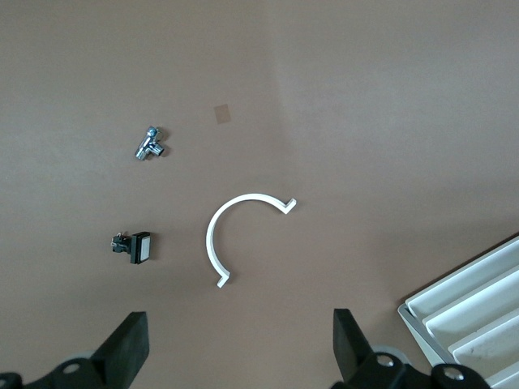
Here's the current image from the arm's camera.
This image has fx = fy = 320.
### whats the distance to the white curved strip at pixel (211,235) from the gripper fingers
382mm

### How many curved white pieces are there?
There is one curved white piece.

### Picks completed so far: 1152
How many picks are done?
1152 picks have been completed so far.

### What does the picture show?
A robot's black gripper fingers are above a plain brownish surface holding a curved white piece, a shiny T-shaped fitting and a small black part, with a white divided tray at the right.

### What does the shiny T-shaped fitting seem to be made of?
Shiny metal, possibly chrome-plated.

